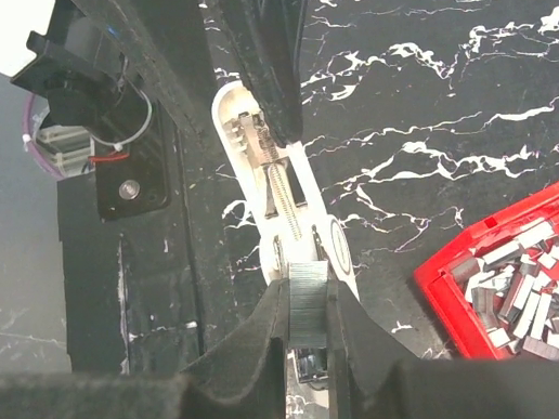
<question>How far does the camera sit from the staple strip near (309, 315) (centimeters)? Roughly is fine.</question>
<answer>14 cm.</answer>
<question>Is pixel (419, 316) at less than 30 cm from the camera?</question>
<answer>no</answer>
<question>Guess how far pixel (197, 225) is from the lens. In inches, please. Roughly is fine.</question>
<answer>Somewhere near 17 in.</answer>
